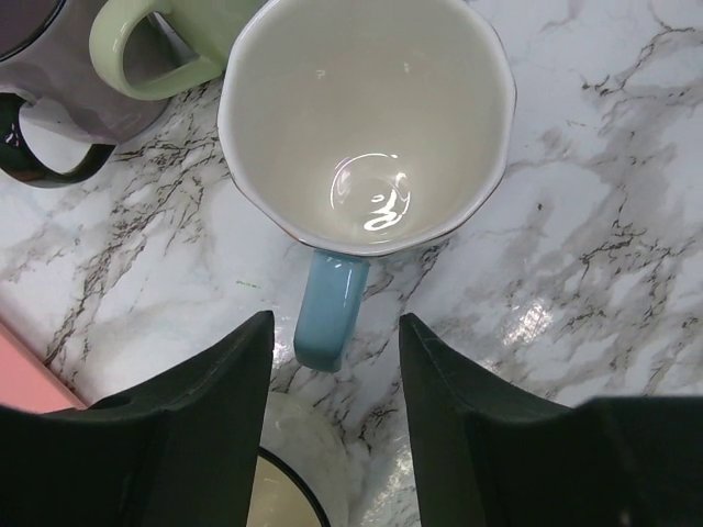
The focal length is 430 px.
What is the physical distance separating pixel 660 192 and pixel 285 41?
20.5 centimetres

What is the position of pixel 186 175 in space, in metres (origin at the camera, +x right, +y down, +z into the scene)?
(-0.092, -0.051, 0.236)

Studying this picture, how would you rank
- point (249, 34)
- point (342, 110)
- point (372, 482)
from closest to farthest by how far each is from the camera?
point (249, 34)
point (342, 110)
point (372, 482)

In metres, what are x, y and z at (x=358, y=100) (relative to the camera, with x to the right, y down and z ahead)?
(0.001, -0.057, 0.146)

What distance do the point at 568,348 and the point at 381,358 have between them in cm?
9.5

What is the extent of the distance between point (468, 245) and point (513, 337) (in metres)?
0.053

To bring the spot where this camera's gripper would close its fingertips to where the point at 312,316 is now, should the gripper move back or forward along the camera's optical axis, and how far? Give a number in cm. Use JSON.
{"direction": "back", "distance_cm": 2.3}

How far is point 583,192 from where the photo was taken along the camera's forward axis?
8.77 inches

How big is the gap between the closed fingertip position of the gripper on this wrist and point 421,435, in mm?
57

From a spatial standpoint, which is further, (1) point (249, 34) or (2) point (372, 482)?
(2) point (372, 482)

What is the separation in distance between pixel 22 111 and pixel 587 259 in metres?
0.265

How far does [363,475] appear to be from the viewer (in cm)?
22.0

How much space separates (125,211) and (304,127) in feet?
0.477

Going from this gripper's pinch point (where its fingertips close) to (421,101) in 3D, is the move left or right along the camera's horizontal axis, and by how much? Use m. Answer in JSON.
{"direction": "right", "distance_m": 0.028}

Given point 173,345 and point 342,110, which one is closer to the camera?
point 342,110

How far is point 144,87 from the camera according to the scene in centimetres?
18.2

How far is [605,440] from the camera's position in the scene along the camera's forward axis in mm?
33

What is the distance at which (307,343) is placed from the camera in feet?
0.417

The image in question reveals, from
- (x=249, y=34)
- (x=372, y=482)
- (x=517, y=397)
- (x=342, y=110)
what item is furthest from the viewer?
(x=372, y=482)

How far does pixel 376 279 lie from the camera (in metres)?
0.226

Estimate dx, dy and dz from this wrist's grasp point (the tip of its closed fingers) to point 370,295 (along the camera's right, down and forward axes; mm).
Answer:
(15, -5, 76)

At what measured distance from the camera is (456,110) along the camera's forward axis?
0.432ft

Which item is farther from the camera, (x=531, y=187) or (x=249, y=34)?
(x=531, y=187)

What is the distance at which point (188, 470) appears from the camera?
7.2 centimetres

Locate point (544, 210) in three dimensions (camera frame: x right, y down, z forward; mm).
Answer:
(99, -31, 223)

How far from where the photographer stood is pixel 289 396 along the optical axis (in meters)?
0.224

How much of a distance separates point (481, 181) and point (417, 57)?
47mm
